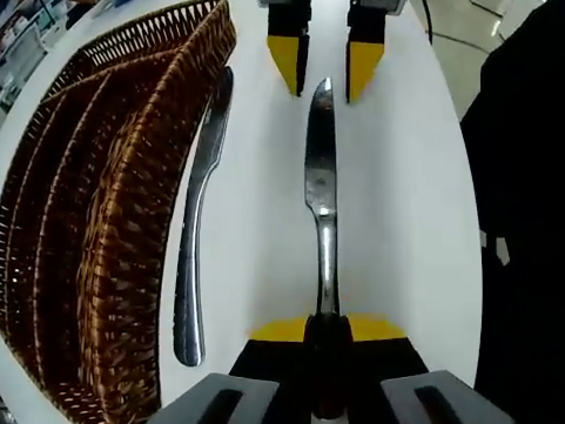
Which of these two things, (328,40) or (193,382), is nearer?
(193,382)

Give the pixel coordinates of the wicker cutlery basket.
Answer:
(82, 216)

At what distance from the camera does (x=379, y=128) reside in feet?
0.491

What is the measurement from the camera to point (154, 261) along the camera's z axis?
5.13 inches

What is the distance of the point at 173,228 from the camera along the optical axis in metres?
0.143

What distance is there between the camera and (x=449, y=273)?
11.5 centimetres

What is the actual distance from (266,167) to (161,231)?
0.076 metres

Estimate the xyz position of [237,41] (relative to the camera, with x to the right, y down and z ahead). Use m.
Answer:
(-0.050, -0.167, 0.201)

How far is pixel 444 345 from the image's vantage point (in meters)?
0.102

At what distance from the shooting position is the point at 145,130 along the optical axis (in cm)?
11.4

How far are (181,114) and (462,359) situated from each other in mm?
233

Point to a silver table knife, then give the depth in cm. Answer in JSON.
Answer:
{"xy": [321, 187], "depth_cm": 13.6}

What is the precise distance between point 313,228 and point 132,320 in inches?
4.48

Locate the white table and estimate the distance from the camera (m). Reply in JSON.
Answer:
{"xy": [411, 216], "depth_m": 0.129}

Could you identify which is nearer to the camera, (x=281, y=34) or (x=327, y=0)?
(x=281, y=34)

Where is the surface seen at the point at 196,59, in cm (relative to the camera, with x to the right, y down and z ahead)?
(-6.5, -10.7, 14.5)

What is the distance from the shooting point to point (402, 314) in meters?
0.112

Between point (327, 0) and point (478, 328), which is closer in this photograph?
point (478, 328)

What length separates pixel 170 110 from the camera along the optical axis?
133 mm

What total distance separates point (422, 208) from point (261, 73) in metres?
0.158
